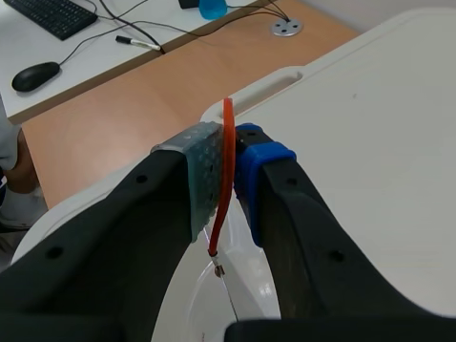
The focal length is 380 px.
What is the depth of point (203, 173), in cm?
11.1
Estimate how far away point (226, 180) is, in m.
0.123
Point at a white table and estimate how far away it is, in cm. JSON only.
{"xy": [410, 122], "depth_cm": 34.8}
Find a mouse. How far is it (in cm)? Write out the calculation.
Pixel: (32, 74)
Endpoints: (13, 87), (59, 64)
Size in the image = √((59 − 13)² + (87 − 64)²) = 51 px
Real size ≈ 10.7 cm
Distance from the camera = focal length × real size ÷ size in the image = 380 × 10.7 ÷ 51 = 79.7 cm
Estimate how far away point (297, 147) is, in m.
0.344
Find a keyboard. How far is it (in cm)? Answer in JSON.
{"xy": [51, 9], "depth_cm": 105.6}
